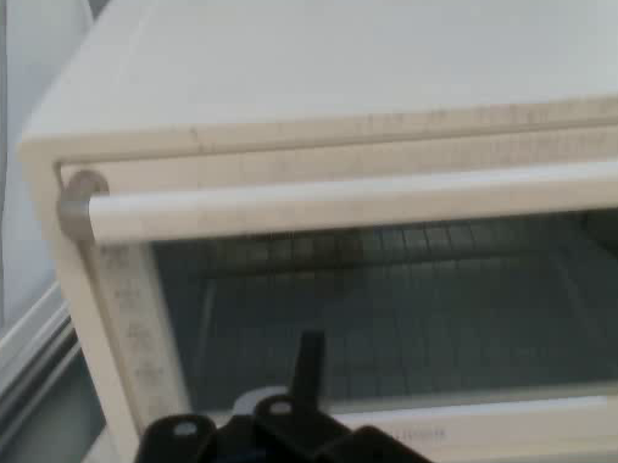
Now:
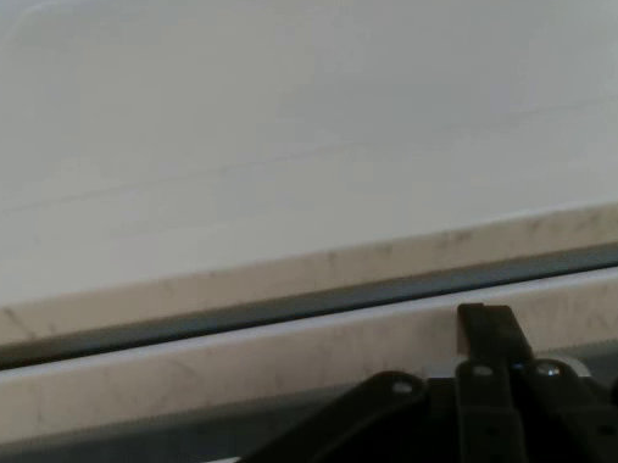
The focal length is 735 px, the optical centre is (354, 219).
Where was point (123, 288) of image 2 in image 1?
[256, 124]
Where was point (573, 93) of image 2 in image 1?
[514, 56]
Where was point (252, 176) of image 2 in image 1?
[324, 83]
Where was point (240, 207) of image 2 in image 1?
[318, 95]
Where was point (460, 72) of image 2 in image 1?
[449, 44]
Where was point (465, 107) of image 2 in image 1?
[450, 60]
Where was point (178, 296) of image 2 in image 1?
[284, 133]
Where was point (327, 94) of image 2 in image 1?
[367, 50]
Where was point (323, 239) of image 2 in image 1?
[365, 109]
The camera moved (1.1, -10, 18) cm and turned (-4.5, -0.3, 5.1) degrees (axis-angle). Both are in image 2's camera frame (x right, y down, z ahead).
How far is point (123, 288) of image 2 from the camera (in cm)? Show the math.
Same point in image 1: (256, 124)
Lens distortion: small
With the camera's turn undone = (256, 124) rotated by (4.5, 0.3, -5.1) degrees = (248, 74)
Disparity in y = 74 - 288 = -214 px
Pixels from centre = 74 - 219 = -145 px
Depth = (focal length * move down - pixels from centre * move ahead) / disparity = (735 * (-10) - (-145) * 18) / (-214) = (-7350 - (-2610)) / (-214) = -4740 / (-214) = 22.1 cm
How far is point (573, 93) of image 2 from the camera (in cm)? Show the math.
Same point in image 1: (514, 56)
Lens distortion: small
With the camera's turn undone = (514, 56) rotated by (4.5, 0.3, -5.1) degrees = (503, -20)
Disparity in y = -20 - 93 = -113 px
Pixels from centre = -20 - 219 = -239 px
Depth = (focal length * move down - pixels from centre * move ahead) / disparity = (735 * (-10) - (-239) * 18) / (-113) = (-7350 - (-4302)) / (-113) = -3048 / (-113) = 27.0 cm
